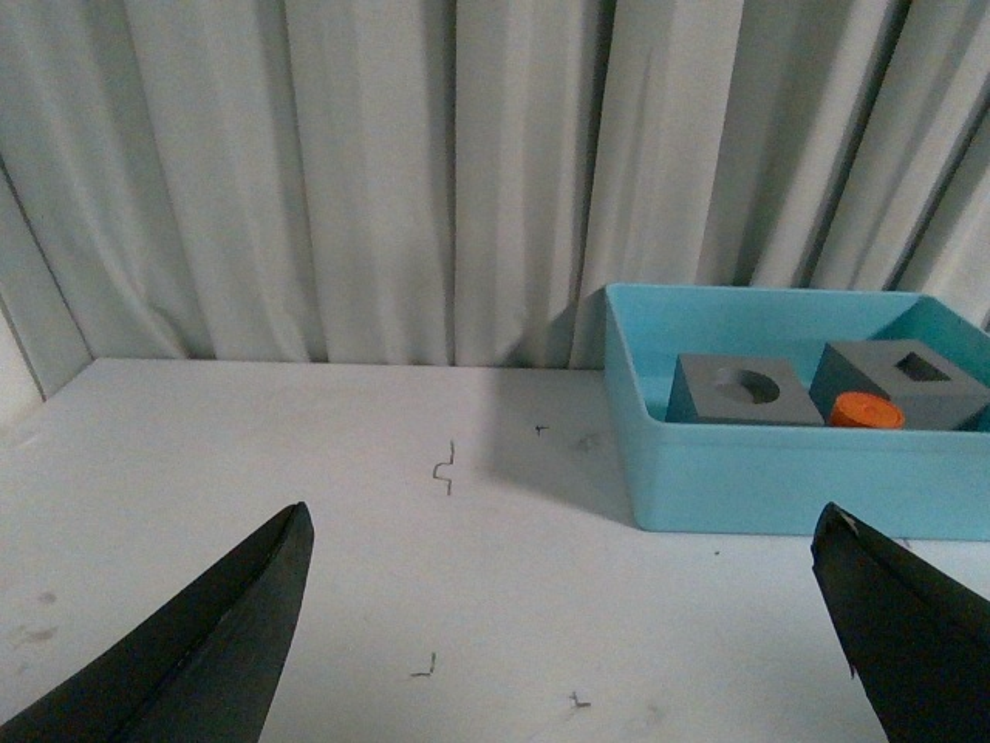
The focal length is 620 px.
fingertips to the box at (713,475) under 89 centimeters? Yes.
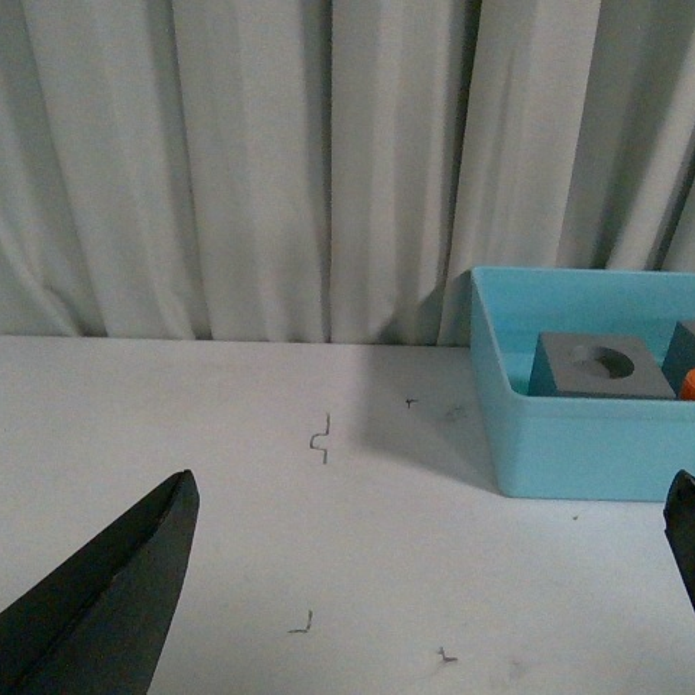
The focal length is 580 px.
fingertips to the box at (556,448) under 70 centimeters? Yes.
